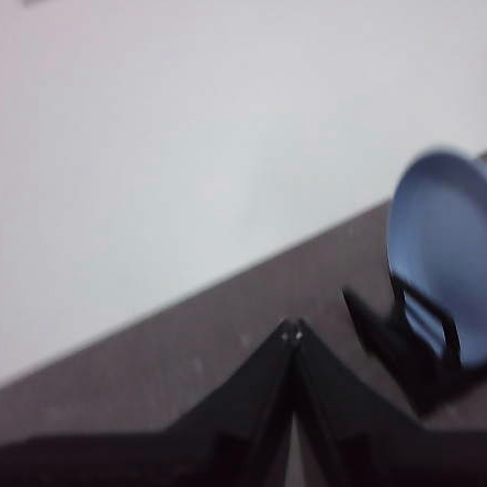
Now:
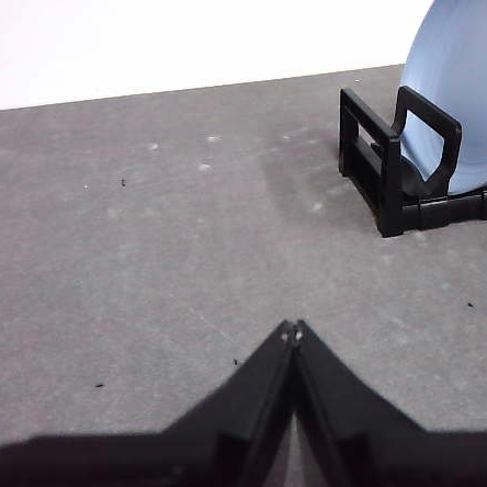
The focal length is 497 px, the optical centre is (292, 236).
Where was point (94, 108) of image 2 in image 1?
[139, 332]
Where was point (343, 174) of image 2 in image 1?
[368, 356]
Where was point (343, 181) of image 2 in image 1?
[370, 362]
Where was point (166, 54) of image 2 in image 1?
[185, 264]
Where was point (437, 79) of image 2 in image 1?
[419, 252]
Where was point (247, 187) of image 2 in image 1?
hidden
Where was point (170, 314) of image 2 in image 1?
out of view
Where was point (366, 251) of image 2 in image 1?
hidden
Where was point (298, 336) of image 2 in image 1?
on the gripper
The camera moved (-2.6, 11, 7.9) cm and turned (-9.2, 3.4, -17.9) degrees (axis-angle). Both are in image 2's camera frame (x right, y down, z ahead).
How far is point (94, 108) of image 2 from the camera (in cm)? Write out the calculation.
Same point in image 1: (139, 332)
Lens distortion: small
Without the rotation = (139, 332) rotated by (9.2, -3.4, 17.9) degrees = (98, 197)
Disparity in y = 197 - 108 = 89 px
Pixels from centre = 197 - 236 = -39 px
Depth = (focal length * move down - pixels from centre * move ahead) / disparity = (497 * 11 - (-39) * 7.9) / 89 = (5467 - (-308.1)) / 89 = 5775.1 / 89 = 64.9 cm
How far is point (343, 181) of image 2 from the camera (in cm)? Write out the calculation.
Same point in image 1: (370, 362)
Lens distortion: small
Without the rotation = (370, 362) rotated by (9.2, -3.4, 17.9) degrees = (310, 293)
Disparity in y = 293 - 181 = 112 px
Pixels from centre = 293 - 236 = 57 px
Depth = (focal length * move down - pixels from centre * move ahead) / disparity = (497 * 11 - 57 * 7.9) / 112 = (5467 - 450.3) / 112 = 5016.7 / 112 = 44.8 cm
